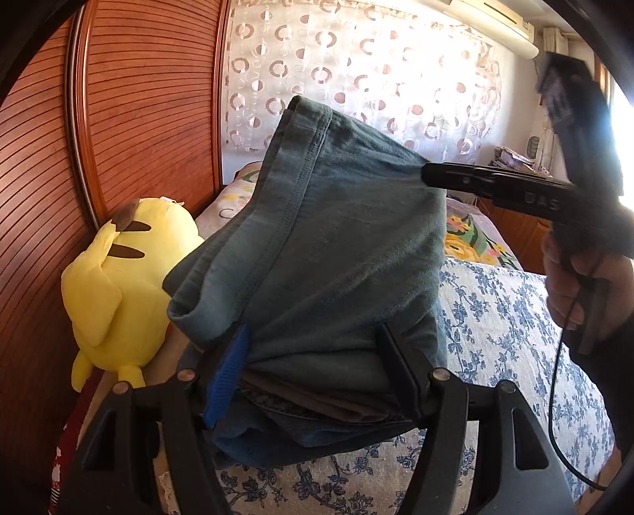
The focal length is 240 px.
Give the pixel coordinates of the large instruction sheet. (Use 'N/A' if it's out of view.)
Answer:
N/A
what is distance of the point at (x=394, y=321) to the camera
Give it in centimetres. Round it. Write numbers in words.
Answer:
Eleven centimetres
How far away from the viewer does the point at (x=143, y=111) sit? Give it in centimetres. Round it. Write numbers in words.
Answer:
Forty-four centimetres
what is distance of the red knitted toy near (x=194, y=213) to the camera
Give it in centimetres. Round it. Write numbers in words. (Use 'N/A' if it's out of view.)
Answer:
N/A
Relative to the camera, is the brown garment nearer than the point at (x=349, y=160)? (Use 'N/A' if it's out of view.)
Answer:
Yes
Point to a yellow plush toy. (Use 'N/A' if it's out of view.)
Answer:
(x=127, y=277)
